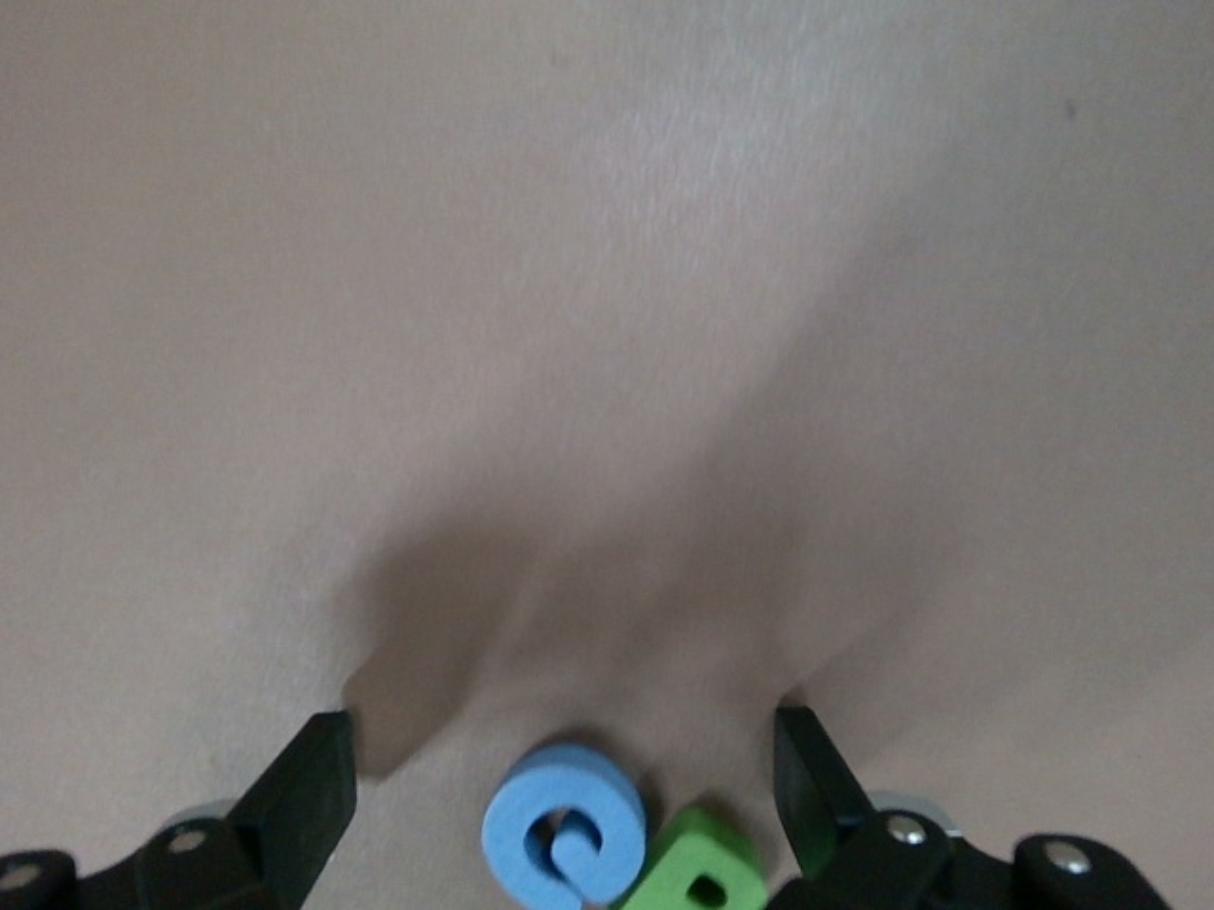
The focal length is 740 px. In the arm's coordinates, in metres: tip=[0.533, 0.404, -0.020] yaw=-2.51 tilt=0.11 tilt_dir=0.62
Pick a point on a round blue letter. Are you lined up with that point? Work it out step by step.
Round blue letter: at (568, 835)
Where the gripper would land: (562, 725)
Gap right in the picture ~ 0.005 m
Gap up in the picture ~ -0.011 m
Picture right, in the arm's axes = (cos(yaw), sin(yaw)) = (cos(-2.51), sin(-2.51)) = (-0.807, -0.590)
Picture up, in the arm's axes = (-sin(yaw), cos(yaw)) = (0.590, -0.807)
Move = gap right * picture right + gap up * picture up = 0.005 * (-0.807, -0.590) + (-0.011) * (0.590, -0.807) = (-0.011, 0.006) m
New position = tip + move = (0.533, 0.404) + (-0.011, 0.006) = (0.522, 0.410) m
Length of the move = sqrt((-0.011)**2 + 0.006**2) = 0.013 m
Lined up (within 0.02 m)? 0.013 < 0.02, so yes
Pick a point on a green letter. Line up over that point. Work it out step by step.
Green letter: at (697, 869)
Where the gripper would land: (562, 725)
Gap right in the picture ~ 0.030 m
Gap up in the picture ~ -0.020 m
Picture right, in the arm's axes = (cos(yaw), sin(yaw)) = (cos(-2.51), sin(-2.51)) = (-0.807, -0.590)
Picture up, in the arm's axes = (-sin(yaw), cos(yaw)) = (0.590, -0.807)
Move = gap right * picture right + gap up * picture up = 0.030 * (-0.807, -0.590) + (-0.020) * (0.590, -0.807) = (-0.036, -0.002) m
New position = tip + move = (0.533, 0.404) + (-0.036, -0.002) = (0.497, 0.402) m
Length of the move = sqrt((-0.036)**2 + (-0.002)**2) = 0.036 m
Lined up before moving (within 0.02 m)? 0.036 >= 0.02, so no
